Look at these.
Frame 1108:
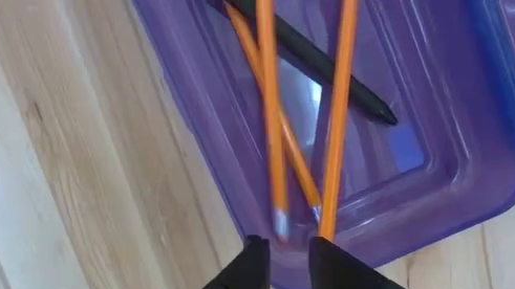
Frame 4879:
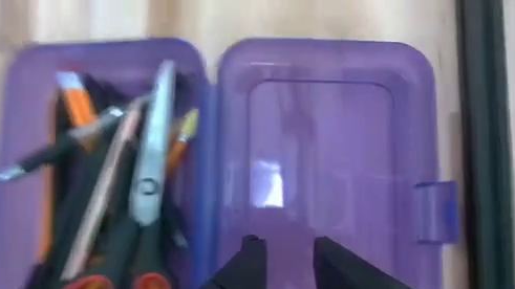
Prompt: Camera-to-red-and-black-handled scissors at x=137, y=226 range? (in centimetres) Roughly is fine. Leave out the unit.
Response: 22

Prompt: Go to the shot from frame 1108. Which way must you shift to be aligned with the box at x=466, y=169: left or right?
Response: right

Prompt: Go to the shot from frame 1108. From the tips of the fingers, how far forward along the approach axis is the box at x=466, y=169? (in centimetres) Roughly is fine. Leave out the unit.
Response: 8

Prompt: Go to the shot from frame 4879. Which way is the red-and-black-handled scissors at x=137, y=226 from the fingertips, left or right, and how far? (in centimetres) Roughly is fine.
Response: left by 9

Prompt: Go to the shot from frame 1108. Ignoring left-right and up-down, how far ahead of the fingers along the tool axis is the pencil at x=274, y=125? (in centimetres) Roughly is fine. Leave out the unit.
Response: 9

